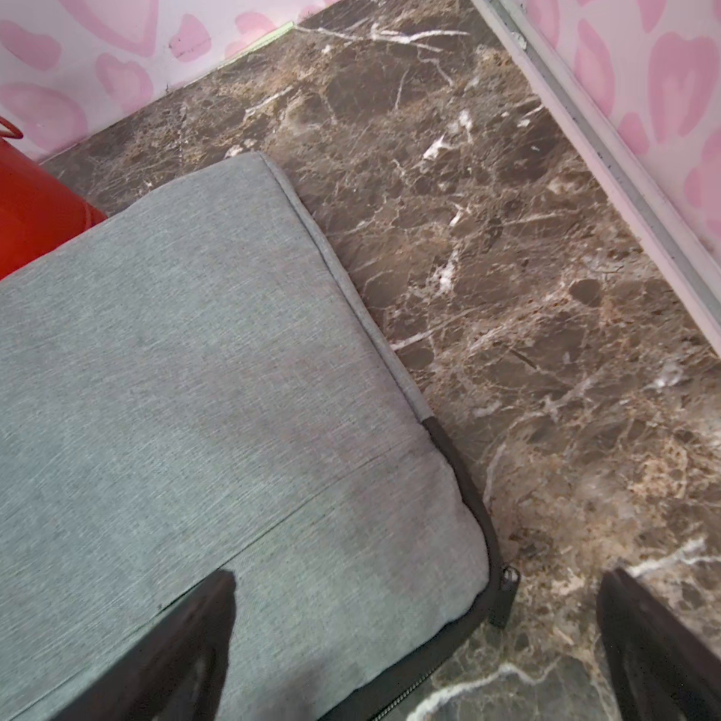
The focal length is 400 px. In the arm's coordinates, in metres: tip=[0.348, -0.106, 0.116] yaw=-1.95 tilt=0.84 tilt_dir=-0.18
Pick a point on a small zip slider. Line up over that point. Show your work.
Small zip slider: at (508, 587)
Where the gripper would land: (460, 562)
Error right in the picture ≈ 0.018 m
Error up in the picture ≈ -0.011 m
Picture right, in the arm's axes = (cos(yaw), sin(yaw)) = (cos(-1.95), sin(-1.95)) = (-0.370, -0.929)
Picture up, in the arm's axes = (-sin(yaw), cos(yaw)) = (0.929, -0.370)
Move = error right * picture right + error up * picture up = 0.018 * (-0.370, -0.929) + (-0.011) * (0.929, -0.370) = (-0.017, -0.013) m
New position = tip + move = (0.348, -0.106) + (-0.017, -0.013) = (0.331, -0.119) m
Distance to move = sqrt((-0.017)^2 + (-0.013)^2) = 0.021 m
Already lined up (within 0.02 m)? 0.021 >= 0.02, so no
